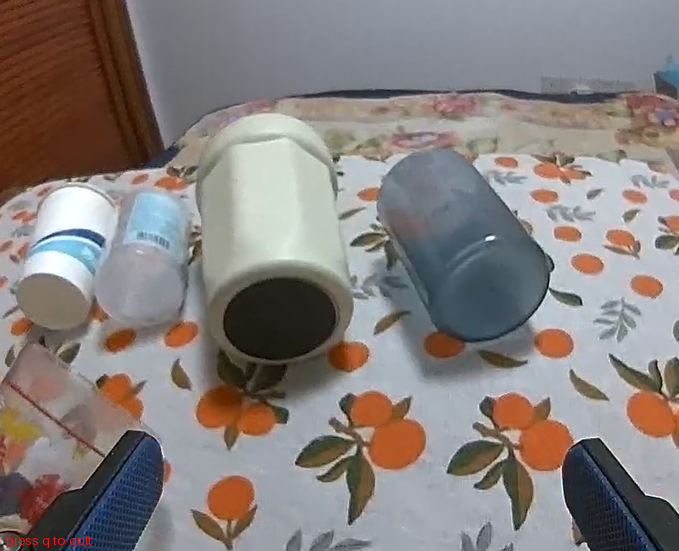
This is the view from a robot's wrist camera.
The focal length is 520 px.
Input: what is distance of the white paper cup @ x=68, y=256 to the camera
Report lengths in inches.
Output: 11.5
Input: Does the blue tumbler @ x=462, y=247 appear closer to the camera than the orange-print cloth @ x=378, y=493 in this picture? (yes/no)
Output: No.
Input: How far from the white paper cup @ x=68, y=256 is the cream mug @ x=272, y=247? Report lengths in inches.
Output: 6.1
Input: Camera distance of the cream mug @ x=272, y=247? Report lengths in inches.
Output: 8.8
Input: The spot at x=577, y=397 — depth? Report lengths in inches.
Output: 8.5
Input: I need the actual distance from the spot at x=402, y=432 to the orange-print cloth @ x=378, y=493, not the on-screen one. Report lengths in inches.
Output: 1.3
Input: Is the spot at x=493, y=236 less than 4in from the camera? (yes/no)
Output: No.
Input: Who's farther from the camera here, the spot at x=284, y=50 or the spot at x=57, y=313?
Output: spot at x=284, y=50
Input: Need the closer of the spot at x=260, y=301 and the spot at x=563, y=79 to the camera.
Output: spot at x=260, y=301
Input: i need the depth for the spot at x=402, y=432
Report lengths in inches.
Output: 8.6
